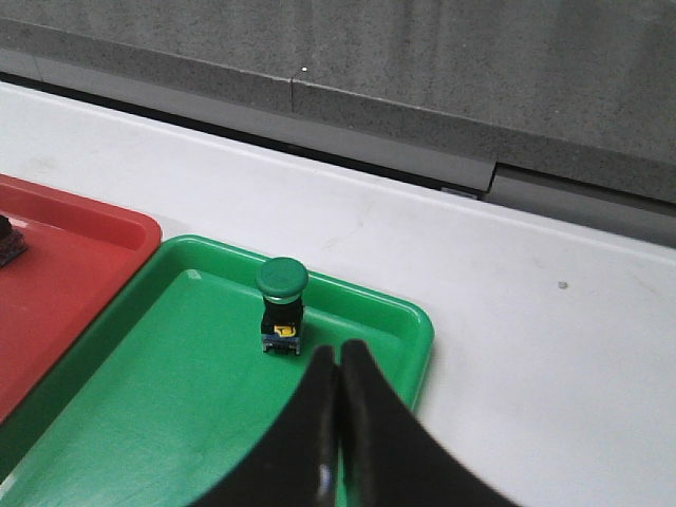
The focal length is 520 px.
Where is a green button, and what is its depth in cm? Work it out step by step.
Location: (282, 275)
Edge pixels: (257, 277), (307, 277)
Size in pixels = 307 - 257 = 50 px
Physical size ≈ 3.6 cm
Distance from the camera = focal length * physical size / size in pixels = 520 * 3.6 / 50 = 37.4 cm
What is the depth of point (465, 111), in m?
0.513
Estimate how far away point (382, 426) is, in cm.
7.9
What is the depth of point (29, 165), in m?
0.585
